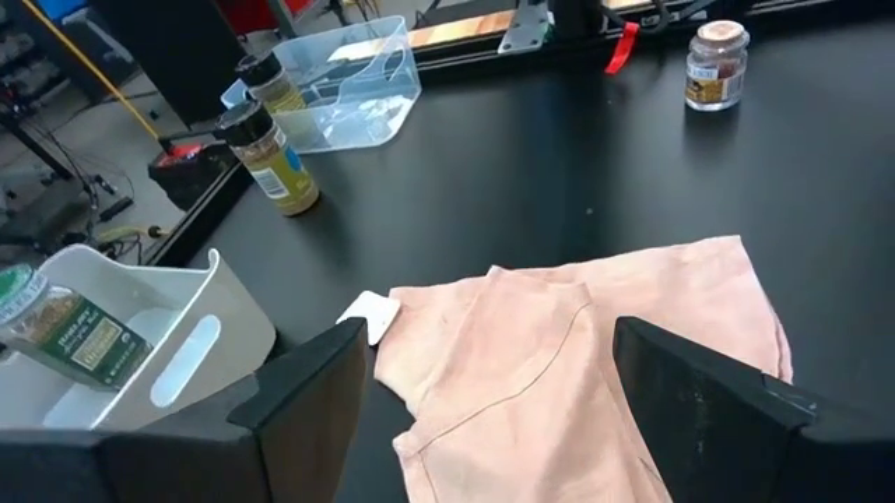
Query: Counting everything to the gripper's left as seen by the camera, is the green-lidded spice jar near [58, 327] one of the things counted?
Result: Yes
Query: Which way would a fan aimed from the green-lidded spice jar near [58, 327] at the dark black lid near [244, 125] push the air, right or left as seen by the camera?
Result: Right
